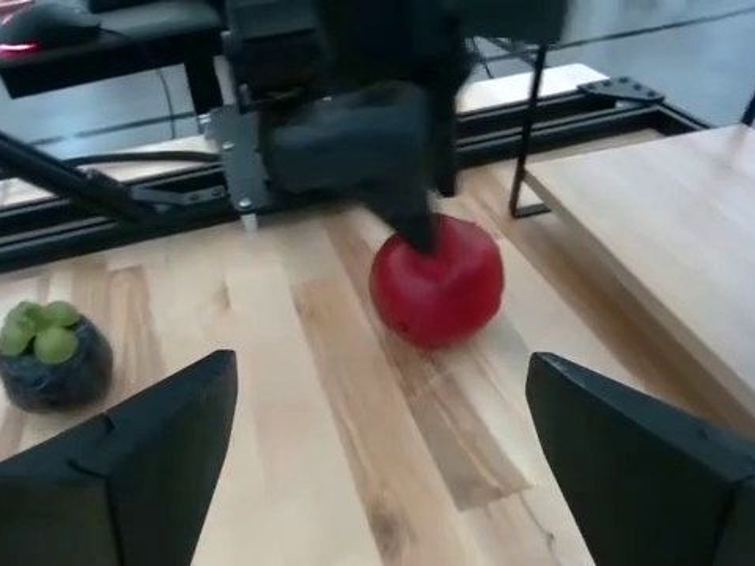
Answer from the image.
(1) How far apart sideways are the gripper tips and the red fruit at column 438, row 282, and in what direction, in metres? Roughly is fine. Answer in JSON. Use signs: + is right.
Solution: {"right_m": 0.05}
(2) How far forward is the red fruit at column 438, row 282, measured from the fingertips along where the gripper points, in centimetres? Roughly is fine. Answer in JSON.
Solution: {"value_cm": 17}
